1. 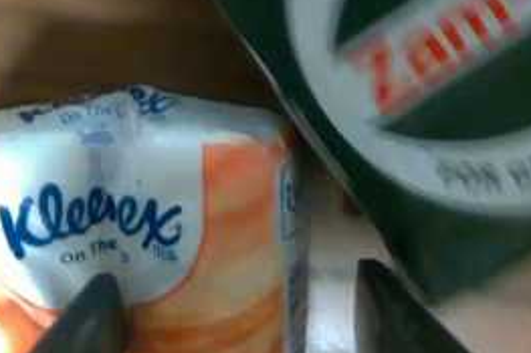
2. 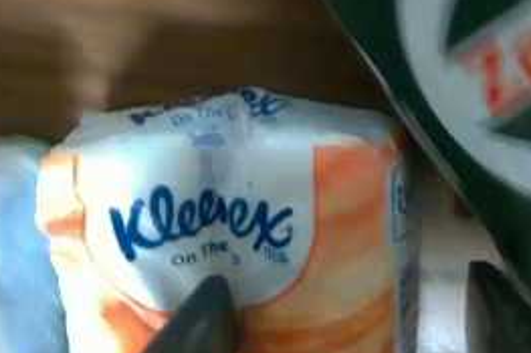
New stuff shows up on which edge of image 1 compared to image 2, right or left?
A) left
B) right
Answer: B) right
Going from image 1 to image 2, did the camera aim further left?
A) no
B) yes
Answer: B) yes
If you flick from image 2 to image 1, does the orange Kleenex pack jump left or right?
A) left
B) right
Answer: A) left
